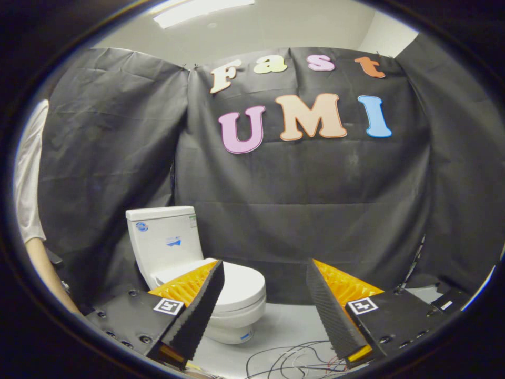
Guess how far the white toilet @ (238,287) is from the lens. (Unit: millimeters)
475

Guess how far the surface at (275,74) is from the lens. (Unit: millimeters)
841

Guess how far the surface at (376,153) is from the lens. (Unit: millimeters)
672

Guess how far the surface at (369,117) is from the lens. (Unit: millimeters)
662

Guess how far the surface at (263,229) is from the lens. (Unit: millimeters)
898

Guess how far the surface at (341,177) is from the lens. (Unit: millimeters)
750

